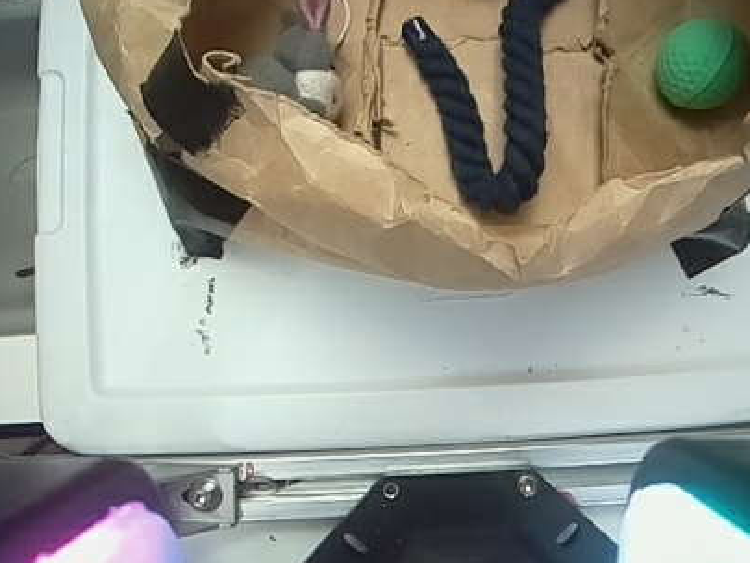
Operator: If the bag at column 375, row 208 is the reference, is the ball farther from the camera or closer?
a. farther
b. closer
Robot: a.
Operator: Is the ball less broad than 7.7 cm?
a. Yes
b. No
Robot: a.
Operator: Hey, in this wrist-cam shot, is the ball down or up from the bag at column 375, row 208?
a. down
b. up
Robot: b.
